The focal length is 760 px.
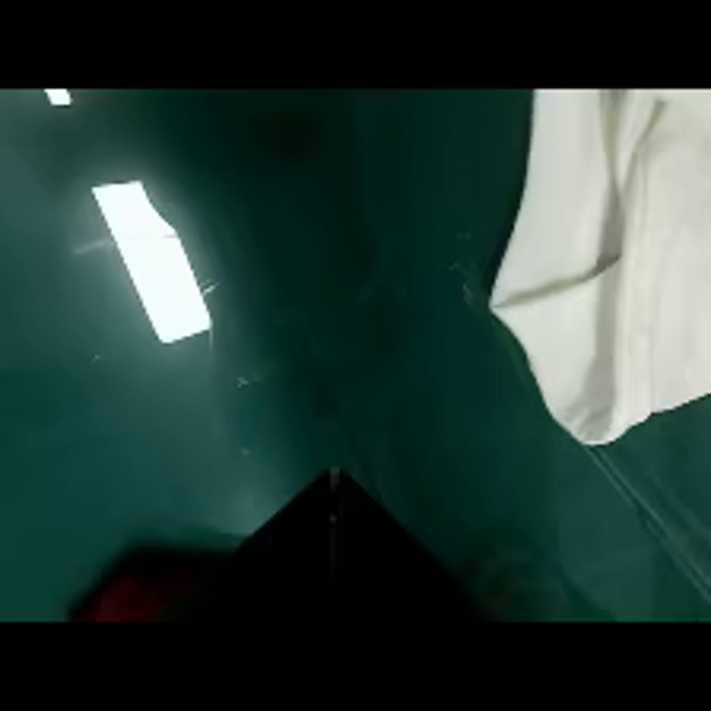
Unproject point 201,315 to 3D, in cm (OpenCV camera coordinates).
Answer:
(-4.5, -1.8, 26.4)

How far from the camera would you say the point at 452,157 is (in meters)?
0.25

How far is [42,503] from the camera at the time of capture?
288 mm

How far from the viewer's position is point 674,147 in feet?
0.87

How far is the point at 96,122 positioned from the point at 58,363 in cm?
8.3

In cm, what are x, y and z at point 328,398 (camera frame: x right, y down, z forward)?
(-0.1, 1.2, 29.3)

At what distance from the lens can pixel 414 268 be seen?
10.66 inches

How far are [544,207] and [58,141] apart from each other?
0.528 feet

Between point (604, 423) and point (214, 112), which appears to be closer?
point (214, 112)

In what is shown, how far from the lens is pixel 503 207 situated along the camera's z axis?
0.27 meters

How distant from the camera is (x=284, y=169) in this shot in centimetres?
24.3

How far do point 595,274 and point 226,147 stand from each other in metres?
0.14

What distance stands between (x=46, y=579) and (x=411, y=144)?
0.22 meters

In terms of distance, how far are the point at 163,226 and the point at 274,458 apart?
0.343 feet

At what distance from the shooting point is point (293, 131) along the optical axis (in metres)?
0.24

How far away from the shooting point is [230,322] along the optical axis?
267mm

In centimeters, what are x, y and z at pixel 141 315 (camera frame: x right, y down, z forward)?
(-6.5, -1.8, 25.9)

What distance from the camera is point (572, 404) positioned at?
12.52 inches

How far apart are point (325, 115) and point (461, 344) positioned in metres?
0.10

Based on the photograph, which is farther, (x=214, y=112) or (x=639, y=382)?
(x=639, y=382)
